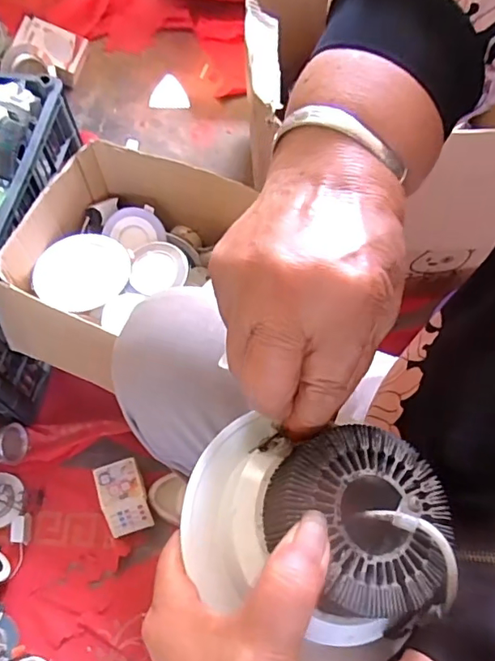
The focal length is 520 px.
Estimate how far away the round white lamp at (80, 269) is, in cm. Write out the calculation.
Edge pixels: (31, 274), (130, 274)
Real size ~ 14.8 cm
Apparent size = 130 - 31 = 99 px
Distance = focal length * real size / apparent size = 520 * 14.8 / 99 = 77.7 cm
